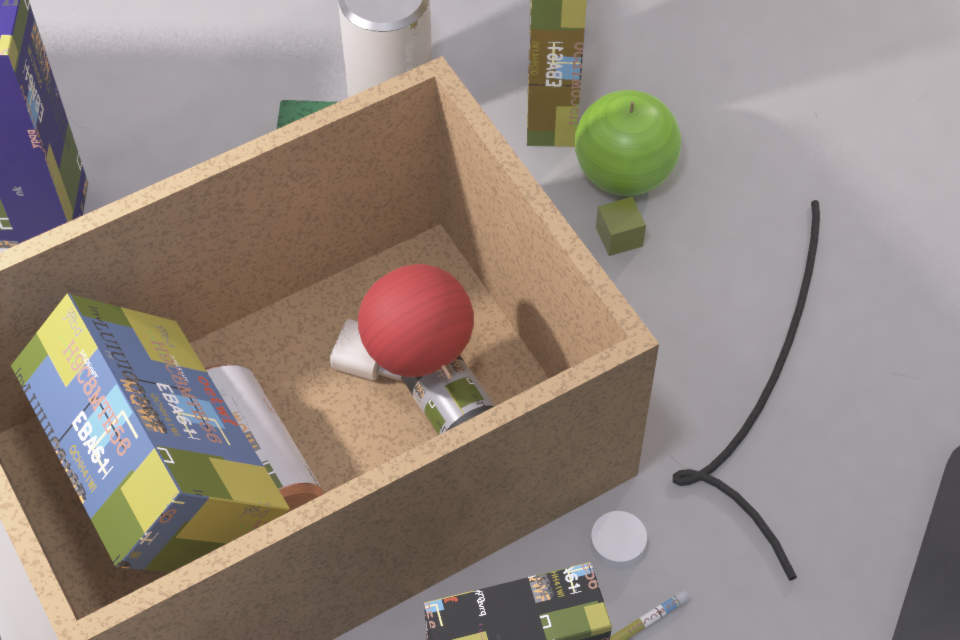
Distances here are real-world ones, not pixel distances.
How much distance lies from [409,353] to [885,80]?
0.488 meters

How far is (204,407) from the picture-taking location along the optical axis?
1052 millimetres

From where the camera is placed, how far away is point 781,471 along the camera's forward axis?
3.790 ft

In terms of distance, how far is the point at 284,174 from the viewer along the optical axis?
111.6 centimetres

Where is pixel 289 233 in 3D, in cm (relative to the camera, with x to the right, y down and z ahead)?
(-13.1, -5.9, 117.0)

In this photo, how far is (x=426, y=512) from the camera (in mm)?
1018

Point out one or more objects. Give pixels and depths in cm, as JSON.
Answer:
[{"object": "cube", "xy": [620, 226], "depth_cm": 123.1}]

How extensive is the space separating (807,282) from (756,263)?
1.59 inches

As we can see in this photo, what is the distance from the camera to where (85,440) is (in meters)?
1.009

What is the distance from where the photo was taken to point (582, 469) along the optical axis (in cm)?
109.5

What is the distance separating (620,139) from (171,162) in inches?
13.54

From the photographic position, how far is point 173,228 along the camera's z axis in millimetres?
1098

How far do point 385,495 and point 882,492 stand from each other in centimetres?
37.0

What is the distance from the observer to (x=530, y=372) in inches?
47.00

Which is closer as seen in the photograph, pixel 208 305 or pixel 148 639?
pixel 148 639

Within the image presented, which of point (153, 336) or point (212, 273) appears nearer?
point (153, 336)

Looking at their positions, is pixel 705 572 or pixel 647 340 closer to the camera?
pixel 647 340

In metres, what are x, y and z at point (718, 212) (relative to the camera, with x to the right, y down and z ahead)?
(0.178, -0.080, 1.271)
